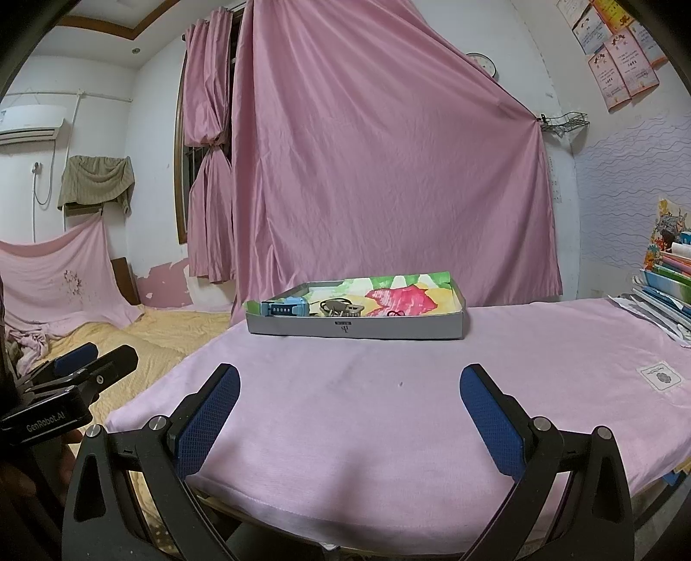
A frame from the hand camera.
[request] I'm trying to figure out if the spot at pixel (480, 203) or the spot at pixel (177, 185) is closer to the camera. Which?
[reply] The spot at pixel (480, 203).
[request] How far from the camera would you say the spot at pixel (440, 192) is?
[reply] 1.064m.
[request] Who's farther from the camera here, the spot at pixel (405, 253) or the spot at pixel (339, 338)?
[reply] The spot at pixel (405, 253).
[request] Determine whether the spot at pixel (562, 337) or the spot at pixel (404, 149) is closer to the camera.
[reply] The spot at pixel (562, 337).
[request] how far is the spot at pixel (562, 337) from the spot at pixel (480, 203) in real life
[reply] 0.921m.
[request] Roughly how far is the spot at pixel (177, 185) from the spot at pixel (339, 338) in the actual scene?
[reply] 1.961m.
